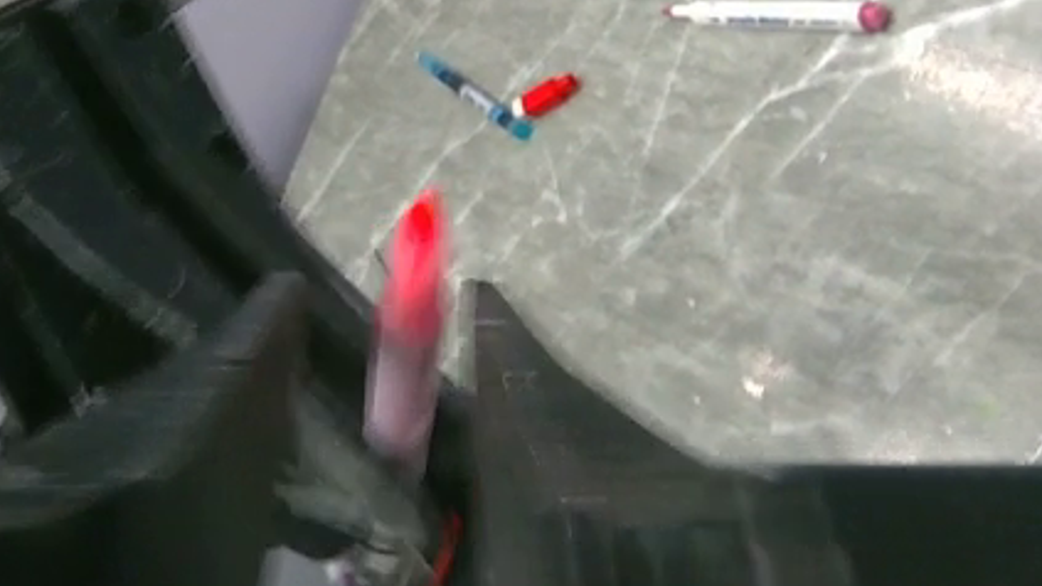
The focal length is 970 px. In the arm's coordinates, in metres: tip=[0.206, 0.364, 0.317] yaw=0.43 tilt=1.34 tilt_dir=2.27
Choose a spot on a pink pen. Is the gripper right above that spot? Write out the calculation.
Pink pen: pixel (407, 343)
Spot straight below the gripper: (396, 307)
Gap right in the picture ~ 0.001 m
Gap up in the picture ~ -0.006 m
Picture right, in the arm's axes = (cos(yaw), sin(yaw)) = (cos(0.43), sin(0.43)) = (0.909, 0.417)
Picture up, in the arm's axes = (-sin(yaw), cos(yaw)) = (-0.417, 0.909)
Move = gap right * picture right + gap up * picture up = 0.001 * (0.909, 0.417) + (-0.006) * (-0.417, 0.909) = (0.003, -0.005) m
Goal = tip + move = (0.206, 0.364) + (0.003, -0.005) = (0.209, 0.359) m
Distance to move = sqrt(0.003**2 + (-0.005)**2) = 0.006 m
Lined up (within 0.02 m)? 0.006 < 0.02, so yes
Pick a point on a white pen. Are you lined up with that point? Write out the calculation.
White pen: pixel (752, 16)
Spot straight below the gripper: (396, 307)
Gap right in the picture ~ -0.087 m (measured parallel to the ground, though from here the point appears right of the landing spot)
Gap up in the picture ~ 0.191 m
Picture right, in the arm's axes = (cos(yaw), sin(yaw)) = (cos(0.43), sin(0.43)) = (0.909, 0.417)
Picture up, in the arm's axes = (-sin(yaw), cos(yaw)) = (-0.417, 0.909)
Move = gap right * picture right + gap up * picture up = -0.087 * (0.909, 0.417) + 0.191 * (-0.417, 0.909) = (-0.159, 0.137) m
Goal = tip + move = (0.206, 0.364) + (-0.159, 0.137) = (0.047, 0.501) m
Distance to move = sqrt((-0.159)**2 + 0.137**2) = 0.210 m
Lined up (within 0.02 m)? 0.210 >= 0.02, so no
